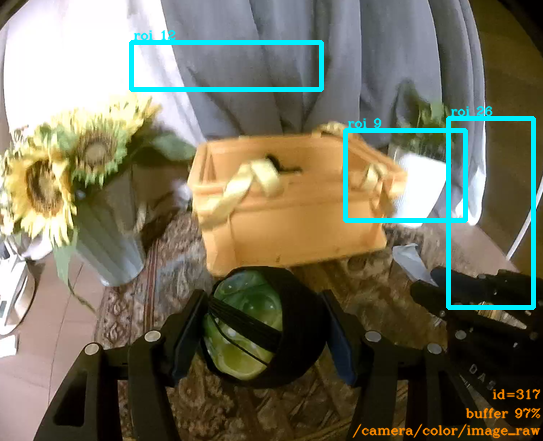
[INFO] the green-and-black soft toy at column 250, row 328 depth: 8 cm
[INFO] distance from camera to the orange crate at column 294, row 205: 27 cm
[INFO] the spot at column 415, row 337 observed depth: 22 cm
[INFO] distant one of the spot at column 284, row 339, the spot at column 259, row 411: the spot at column 259, row 411
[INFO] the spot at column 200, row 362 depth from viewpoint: 20 cm
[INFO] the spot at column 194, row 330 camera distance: 8 cm
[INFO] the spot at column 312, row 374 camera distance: 19 cm
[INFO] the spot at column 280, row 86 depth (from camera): 35 cm
